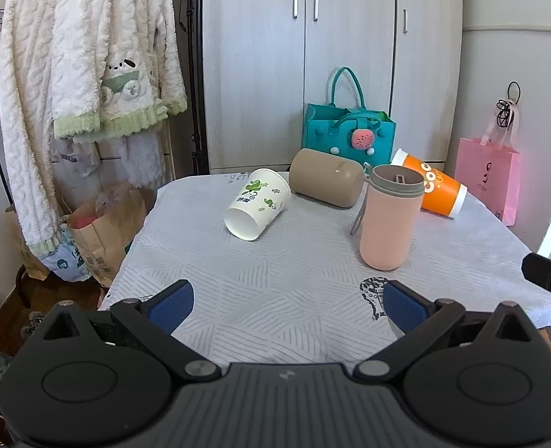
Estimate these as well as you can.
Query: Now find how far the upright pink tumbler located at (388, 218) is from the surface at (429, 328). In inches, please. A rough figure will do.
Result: 9in
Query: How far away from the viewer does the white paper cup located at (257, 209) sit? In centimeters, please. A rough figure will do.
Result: 37cm
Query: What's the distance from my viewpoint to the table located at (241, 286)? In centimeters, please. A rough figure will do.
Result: 31cm
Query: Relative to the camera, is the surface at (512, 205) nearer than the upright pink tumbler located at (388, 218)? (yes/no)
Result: No
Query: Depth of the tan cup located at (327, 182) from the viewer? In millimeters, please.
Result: 439mm
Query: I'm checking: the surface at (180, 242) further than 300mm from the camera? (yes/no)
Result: Yes
